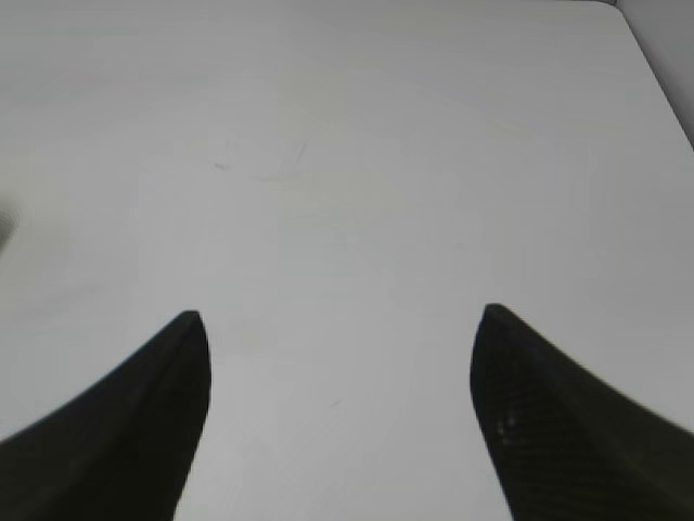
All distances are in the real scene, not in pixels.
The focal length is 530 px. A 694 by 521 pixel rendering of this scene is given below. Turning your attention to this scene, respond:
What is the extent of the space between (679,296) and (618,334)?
56 mm

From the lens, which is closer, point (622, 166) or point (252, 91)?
point (622, 166)

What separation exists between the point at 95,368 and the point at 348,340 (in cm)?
16.1

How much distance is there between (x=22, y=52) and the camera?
554 mm

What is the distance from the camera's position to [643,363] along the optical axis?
0.334 meters

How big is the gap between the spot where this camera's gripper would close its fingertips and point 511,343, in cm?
3.8

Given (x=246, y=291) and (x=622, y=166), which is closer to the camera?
(x=246, y=291)

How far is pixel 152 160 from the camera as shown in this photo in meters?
0.453

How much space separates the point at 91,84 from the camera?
518mm

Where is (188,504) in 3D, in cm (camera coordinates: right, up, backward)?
(-8.8, -14.4, -29.3)

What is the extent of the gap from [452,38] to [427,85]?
8.1cm

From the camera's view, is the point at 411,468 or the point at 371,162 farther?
the point at 371,162

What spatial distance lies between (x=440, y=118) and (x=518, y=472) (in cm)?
41.0

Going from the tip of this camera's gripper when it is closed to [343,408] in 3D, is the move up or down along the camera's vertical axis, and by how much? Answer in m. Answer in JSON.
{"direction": "down", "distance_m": 0.076}

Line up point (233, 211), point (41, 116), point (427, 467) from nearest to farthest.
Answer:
point (427, 467), point (233, 211), point (41, 116)

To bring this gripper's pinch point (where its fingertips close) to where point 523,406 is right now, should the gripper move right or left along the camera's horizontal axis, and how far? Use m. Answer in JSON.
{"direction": "right", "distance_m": 0.032}

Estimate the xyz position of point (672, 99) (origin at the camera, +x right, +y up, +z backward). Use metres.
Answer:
(0.304, 0.133, -0.504)

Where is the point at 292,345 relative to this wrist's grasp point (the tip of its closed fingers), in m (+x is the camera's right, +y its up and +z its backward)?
(-0.036, -0.043, -0.227)

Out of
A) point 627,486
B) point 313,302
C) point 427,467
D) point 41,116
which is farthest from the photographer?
point 41,116

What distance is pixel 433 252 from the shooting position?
15.33 inches

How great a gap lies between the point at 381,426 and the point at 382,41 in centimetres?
39.2

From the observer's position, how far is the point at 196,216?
0.415m

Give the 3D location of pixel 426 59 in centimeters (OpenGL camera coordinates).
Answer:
(7.7, 18.0, -53.0)

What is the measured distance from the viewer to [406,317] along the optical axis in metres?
0.358

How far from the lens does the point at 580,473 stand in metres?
0.076

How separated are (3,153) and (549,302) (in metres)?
0.459

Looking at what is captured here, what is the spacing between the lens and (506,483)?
105 mm
